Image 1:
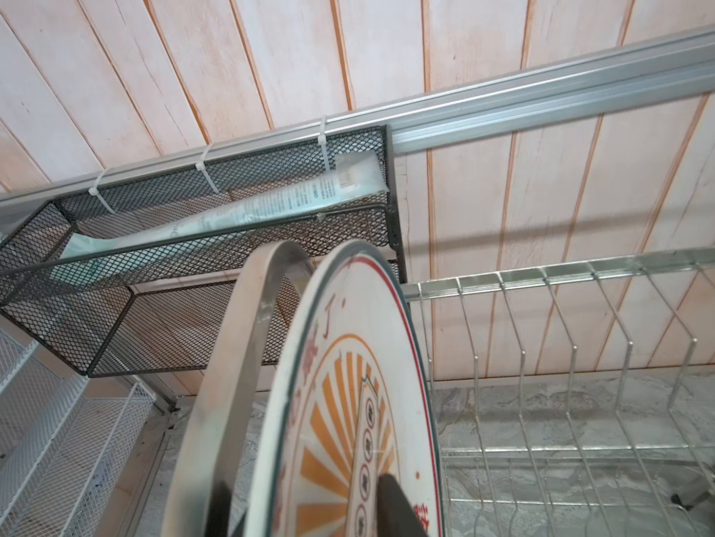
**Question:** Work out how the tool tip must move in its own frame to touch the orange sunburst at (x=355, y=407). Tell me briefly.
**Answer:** 0.011 m right, 0.007 m up and 0.025 m forward.

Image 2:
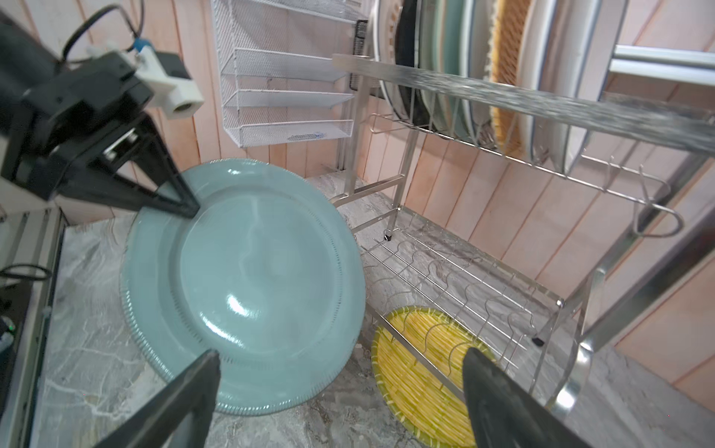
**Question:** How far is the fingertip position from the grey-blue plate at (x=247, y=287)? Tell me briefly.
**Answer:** Approximately 0.146 m.

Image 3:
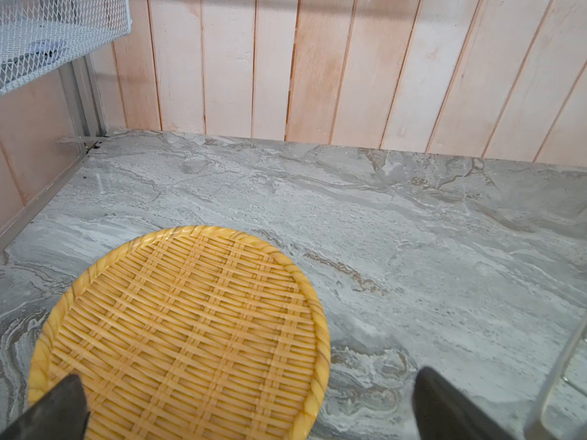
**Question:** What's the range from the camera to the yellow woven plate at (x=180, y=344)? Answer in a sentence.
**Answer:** The camera is 0.216 m from the yellow woven plate at (x=180, y=344).

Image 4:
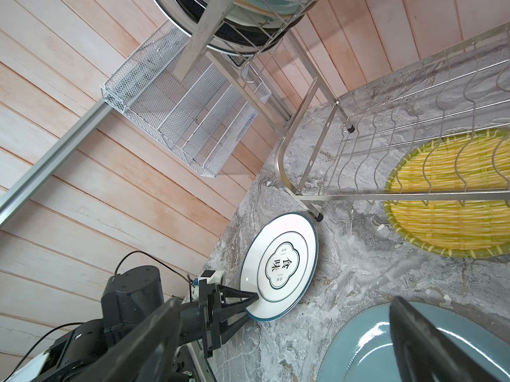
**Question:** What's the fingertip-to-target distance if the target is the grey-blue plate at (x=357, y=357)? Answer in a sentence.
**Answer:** I'd put it at 0.222 m.

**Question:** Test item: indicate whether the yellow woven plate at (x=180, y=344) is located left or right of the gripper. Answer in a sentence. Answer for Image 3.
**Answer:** I'd say left.

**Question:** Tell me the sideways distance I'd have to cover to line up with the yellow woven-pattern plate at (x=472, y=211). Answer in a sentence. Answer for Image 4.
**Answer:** It comes to 0.227 m right.

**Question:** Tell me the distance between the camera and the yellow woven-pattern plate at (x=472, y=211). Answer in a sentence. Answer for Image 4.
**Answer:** I'd say 0.253 m.

